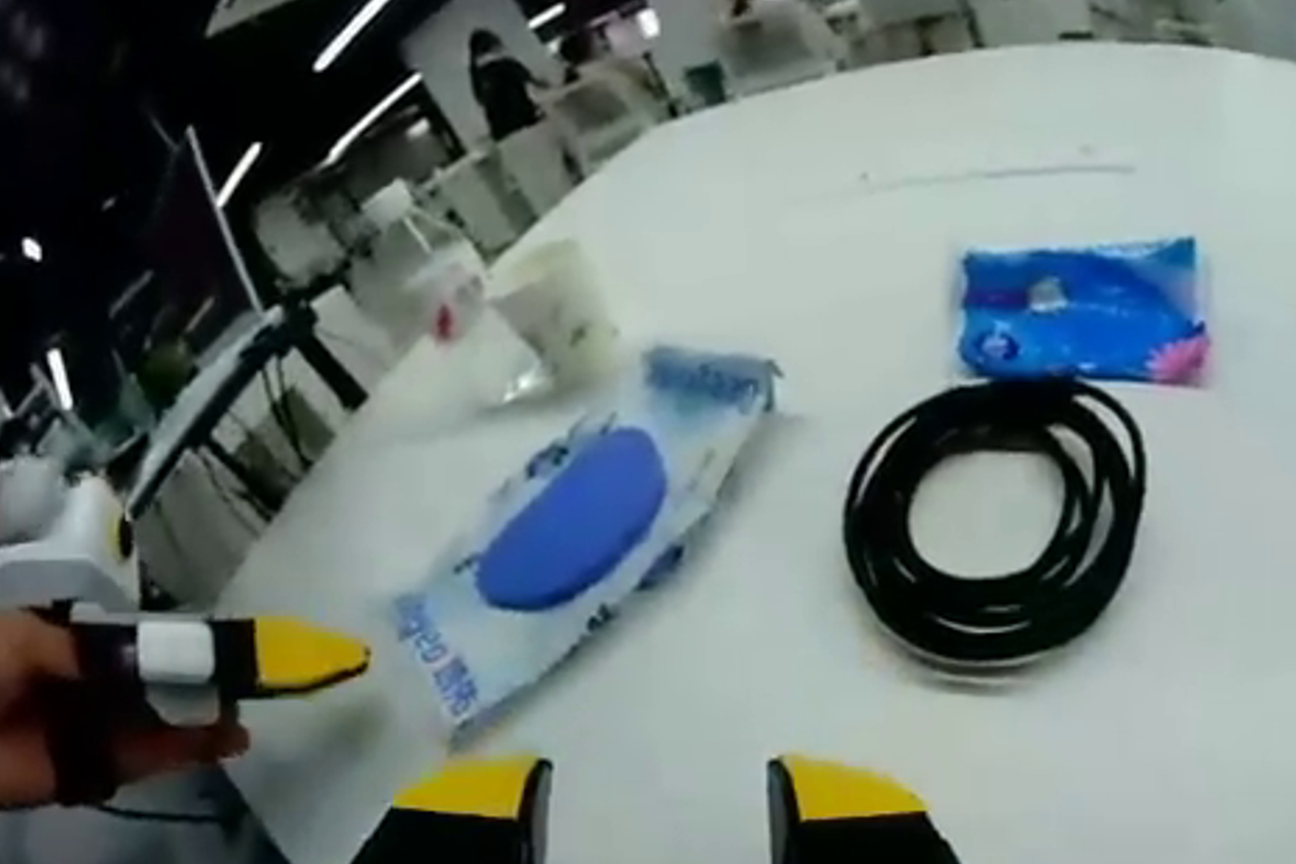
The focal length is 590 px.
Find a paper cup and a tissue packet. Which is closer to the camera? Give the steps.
Paper cup: pixel (550, 299), depth: about 33.6 cm
Tissue packet: pixel (700, 405), depth: about 28.2 cm
Compare the depths: 28.2 < 33.6
Closer to the camera: tissue packet
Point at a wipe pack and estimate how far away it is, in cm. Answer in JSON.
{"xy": [595, 525], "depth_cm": 26.5}
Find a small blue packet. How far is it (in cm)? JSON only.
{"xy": [1107, 313], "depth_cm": 20.4}
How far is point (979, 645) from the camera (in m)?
0.151
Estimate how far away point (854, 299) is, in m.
0.314
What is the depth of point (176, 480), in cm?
134.4
